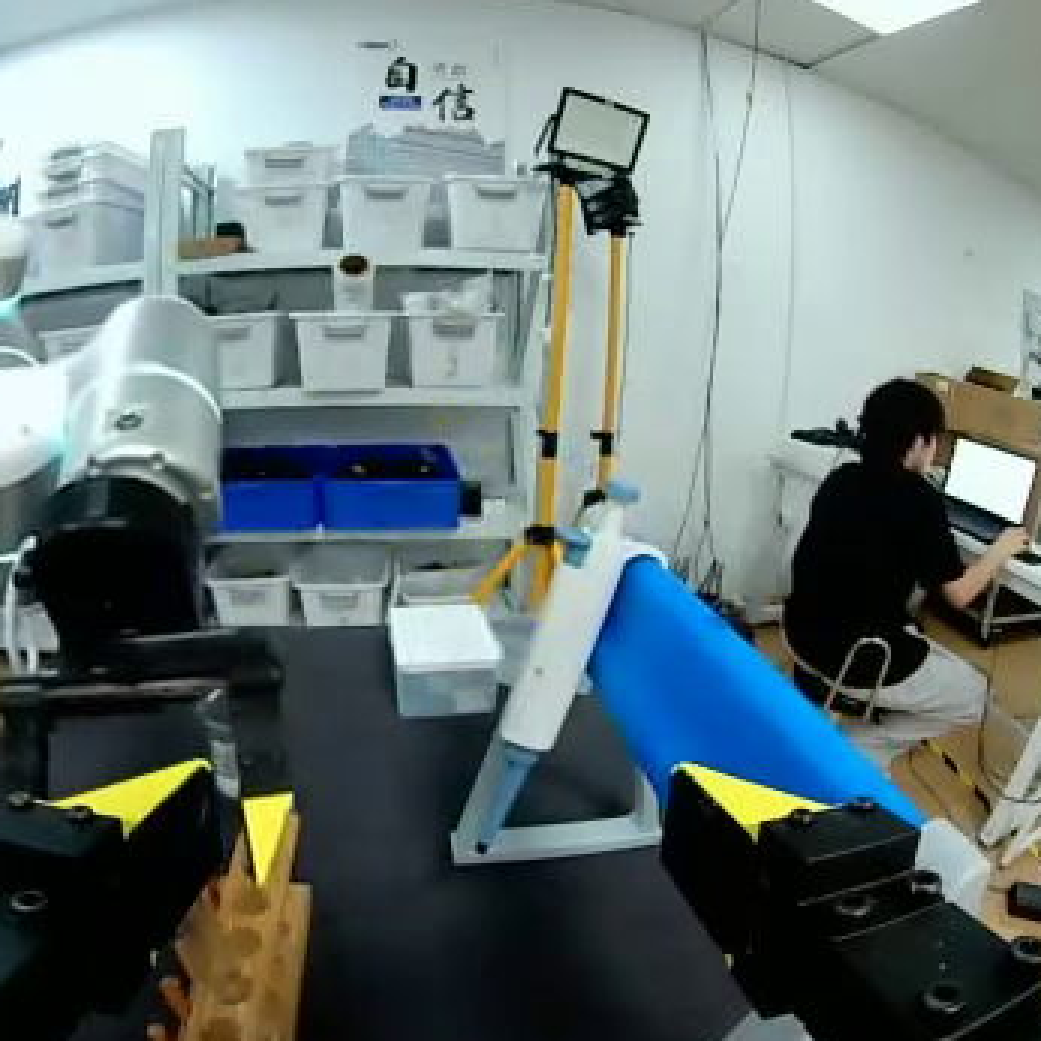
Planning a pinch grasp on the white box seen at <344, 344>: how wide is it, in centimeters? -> 24.8
